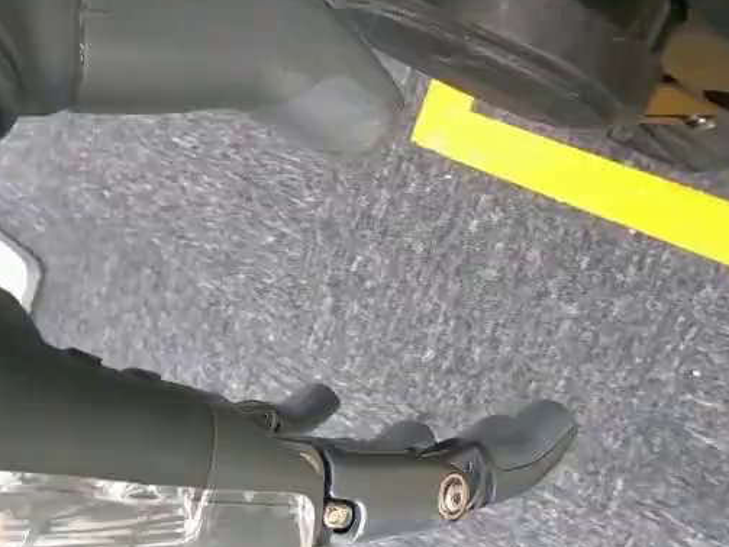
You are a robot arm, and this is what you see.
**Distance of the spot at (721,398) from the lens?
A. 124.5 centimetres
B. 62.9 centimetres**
B

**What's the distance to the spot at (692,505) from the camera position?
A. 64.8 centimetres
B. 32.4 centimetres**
A

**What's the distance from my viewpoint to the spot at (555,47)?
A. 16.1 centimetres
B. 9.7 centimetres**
A

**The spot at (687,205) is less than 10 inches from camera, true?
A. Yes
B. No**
B

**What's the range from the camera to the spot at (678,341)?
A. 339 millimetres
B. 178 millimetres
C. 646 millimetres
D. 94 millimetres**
C

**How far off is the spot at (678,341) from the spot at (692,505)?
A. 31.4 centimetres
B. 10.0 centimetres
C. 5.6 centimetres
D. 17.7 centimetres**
D

